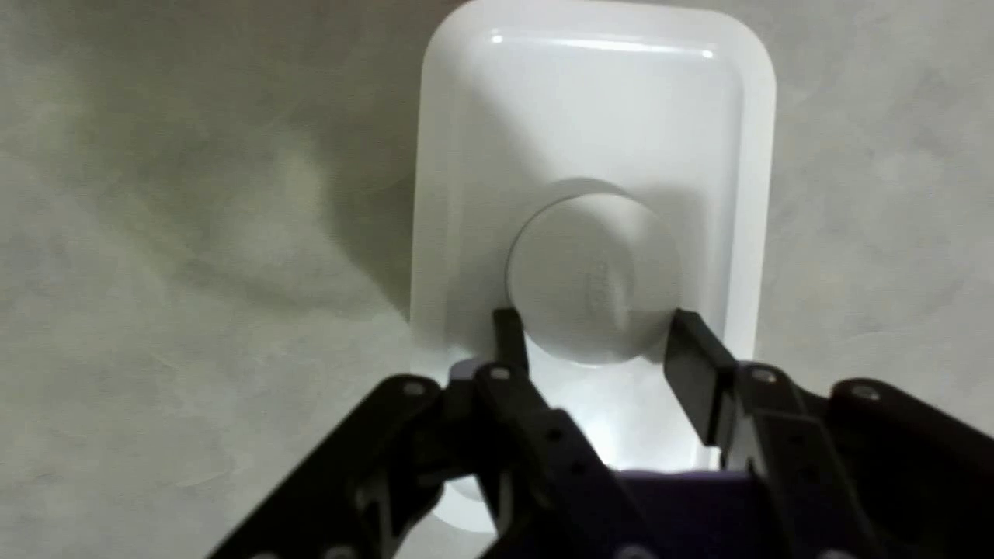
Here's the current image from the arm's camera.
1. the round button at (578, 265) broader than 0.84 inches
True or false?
True.
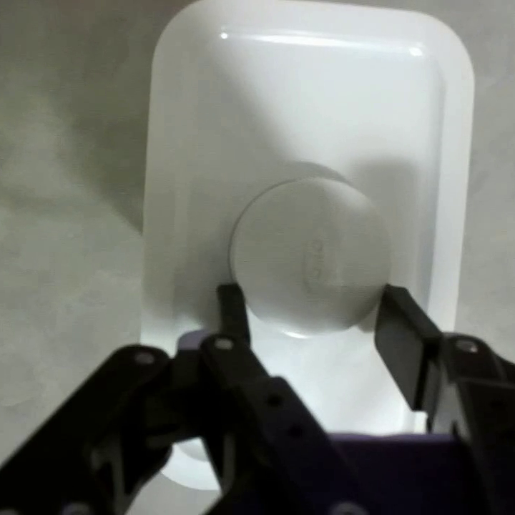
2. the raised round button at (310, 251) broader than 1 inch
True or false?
True.
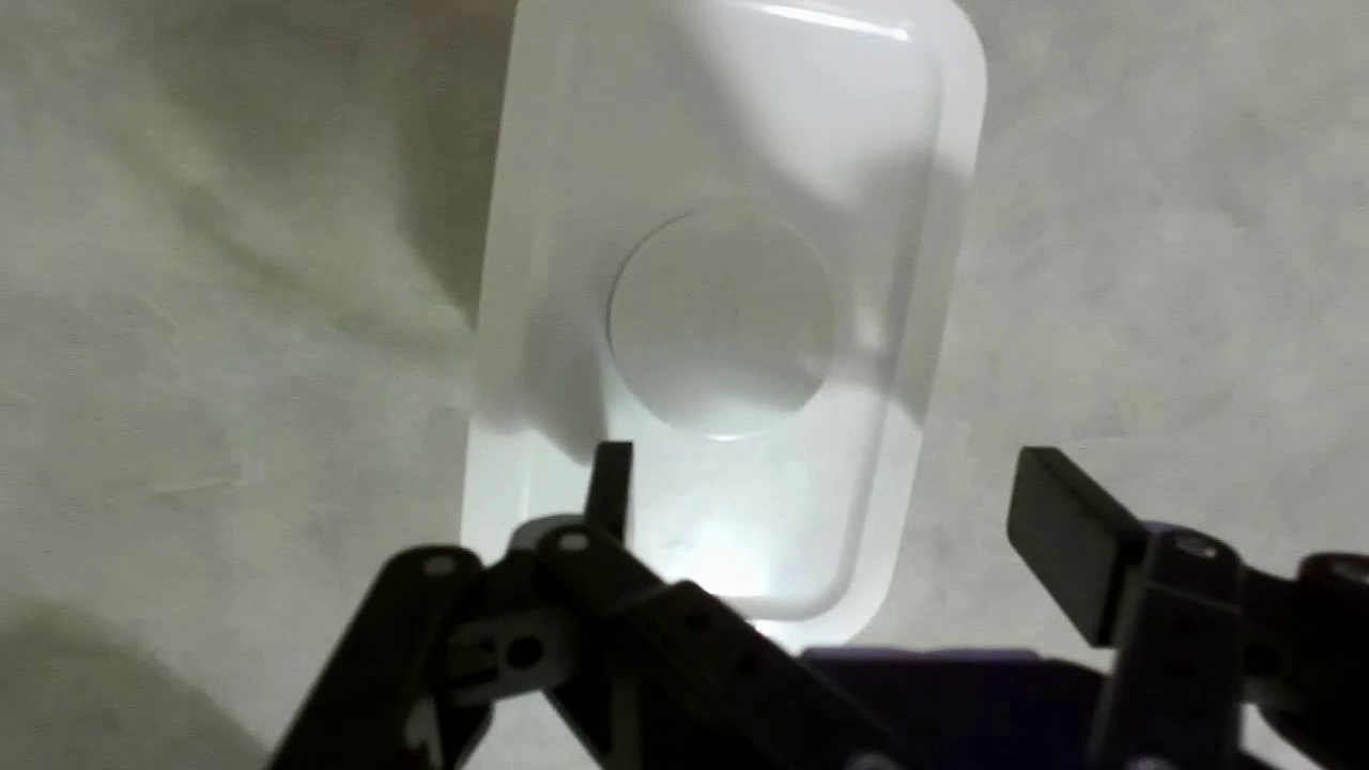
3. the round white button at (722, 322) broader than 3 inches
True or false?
False.
